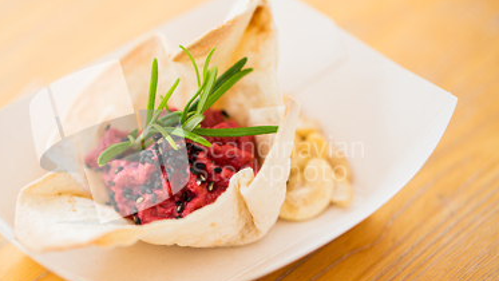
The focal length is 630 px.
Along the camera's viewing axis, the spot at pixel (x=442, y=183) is 21.8 cm out.
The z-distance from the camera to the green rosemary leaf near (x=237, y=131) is 18.9 cm.
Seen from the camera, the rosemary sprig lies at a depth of 19.3 cm.
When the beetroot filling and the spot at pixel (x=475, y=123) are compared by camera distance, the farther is the spot at pixel (x=475, y=123).
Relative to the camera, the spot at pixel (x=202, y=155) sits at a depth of 19.2 cm.
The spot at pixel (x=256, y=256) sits 19.2 cm from the camera.
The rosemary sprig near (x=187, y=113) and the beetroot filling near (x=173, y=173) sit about 2.0 cm from each other.
